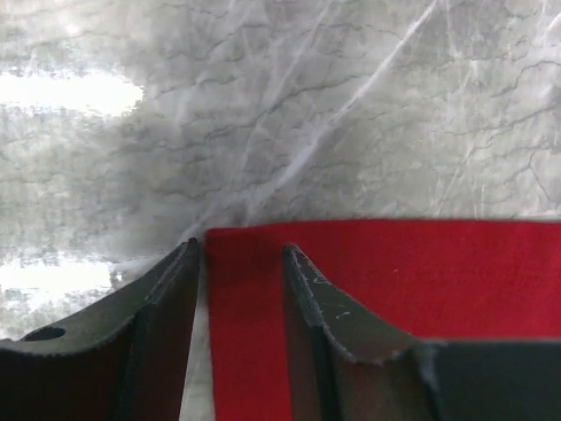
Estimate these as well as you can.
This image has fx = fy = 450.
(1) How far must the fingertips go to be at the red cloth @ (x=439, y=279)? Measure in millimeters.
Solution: 79mm
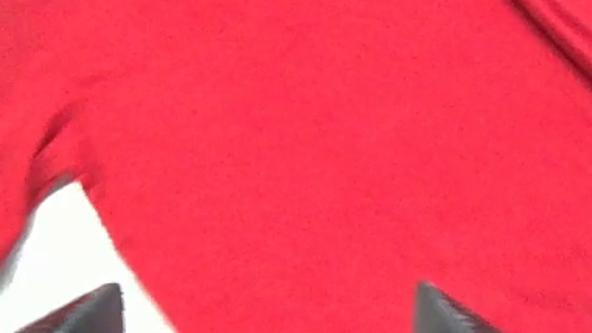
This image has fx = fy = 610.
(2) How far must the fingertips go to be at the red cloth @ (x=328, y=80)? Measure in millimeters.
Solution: 229mm
